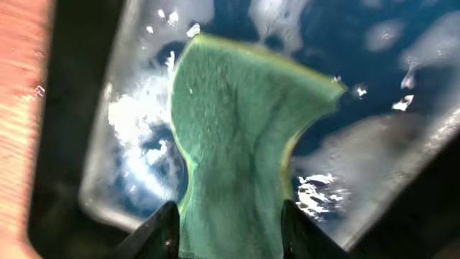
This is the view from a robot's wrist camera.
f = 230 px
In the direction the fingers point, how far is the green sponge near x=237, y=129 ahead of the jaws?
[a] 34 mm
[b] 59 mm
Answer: a
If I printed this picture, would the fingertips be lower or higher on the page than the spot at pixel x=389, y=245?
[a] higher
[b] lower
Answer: a
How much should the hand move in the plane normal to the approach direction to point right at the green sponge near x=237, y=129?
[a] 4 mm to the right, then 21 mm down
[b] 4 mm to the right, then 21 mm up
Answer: b
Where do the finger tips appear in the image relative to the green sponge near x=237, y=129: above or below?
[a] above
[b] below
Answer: b
